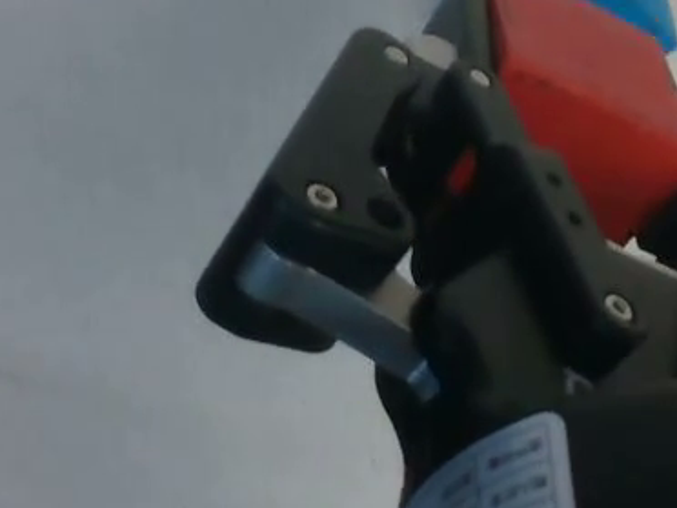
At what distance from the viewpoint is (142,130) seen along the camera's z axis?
0.463m

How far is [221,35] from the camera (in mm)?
426

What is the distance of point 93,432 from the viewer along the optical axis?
2.062ft

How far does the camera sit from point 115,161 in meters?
0.477

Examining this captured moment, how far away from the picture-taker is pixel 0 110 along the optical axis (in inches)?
18.08

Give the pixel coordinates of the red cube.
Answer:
(590, 111)

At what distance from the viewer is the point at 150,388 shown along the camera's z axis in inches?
23.54

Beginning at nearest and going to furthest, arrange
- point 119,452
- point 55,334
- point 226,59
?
point 226,59 < point 55,334 < point 119,452

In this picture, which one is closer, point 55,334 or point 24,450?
point 55,334

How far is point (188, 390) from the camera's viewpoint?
1.963ft

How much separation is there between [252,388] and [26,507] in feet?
0.620

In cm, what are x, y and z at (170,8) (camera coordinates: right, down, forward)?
(-6.2, -9.1, 41.8)

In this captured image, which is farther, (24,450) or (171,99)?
(24,450)

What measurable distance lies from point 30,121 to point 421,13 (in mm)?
167

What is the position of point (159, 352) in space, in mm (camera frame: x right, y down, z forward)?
(-91, 50, 574)

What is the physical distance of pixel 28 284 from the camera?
53.9cm

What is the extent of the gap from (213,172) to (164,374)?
151mm

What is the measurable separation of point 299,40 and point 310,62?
1.1 cm
